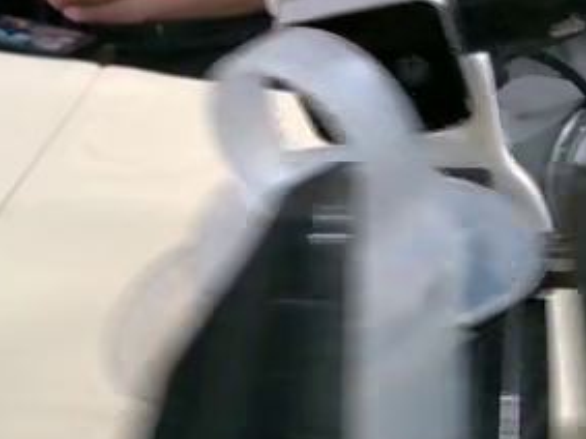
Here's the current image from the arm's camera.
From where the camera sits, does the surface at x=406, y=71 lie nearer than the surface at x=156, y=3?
yes

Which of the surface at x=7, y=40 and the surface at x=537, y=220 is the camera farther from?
the surface at x=7, y=40

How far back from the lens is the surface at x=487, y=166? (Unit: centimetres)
20.5 cm

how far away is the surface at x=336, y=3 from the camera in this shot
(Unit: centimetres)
17.8 cm

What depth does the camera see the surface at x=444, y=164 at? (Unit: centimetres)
20.8 cm

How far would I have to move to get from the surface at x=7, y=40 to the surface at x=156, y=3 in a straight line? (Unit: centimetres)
18.9 cm

